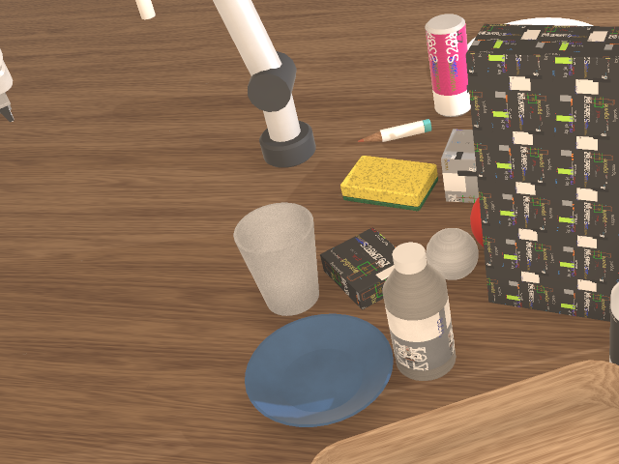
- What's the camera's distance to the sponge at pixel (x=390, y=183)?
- 108.7 centimeters
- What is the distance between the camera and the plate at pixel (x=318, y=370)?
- 89.3 centimeters
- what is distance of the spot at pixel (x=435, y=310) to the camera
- 80.9 centimeters
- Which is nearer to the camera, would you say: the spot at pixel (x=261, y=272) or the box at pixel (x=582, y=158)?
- the box at pixel (x=582, y=158)
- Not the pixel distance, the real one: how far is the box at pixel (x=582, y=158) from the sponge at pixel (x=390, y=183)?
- 35.0 centimeters
